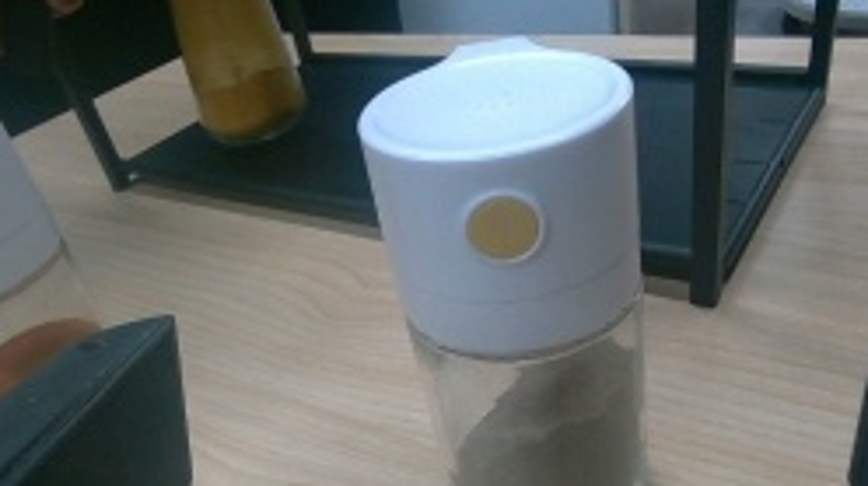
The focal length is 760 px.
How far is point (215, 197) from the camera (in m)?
0.467
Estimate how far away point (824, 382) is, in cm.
25.5
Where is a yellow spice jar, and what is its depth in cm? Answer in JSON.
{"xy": [232, 43], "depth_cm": 43.1}
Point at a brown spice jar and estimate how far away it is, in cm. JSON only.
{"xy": [523, 288], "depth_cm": 15.7}
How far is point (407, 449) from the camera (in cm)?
26.7
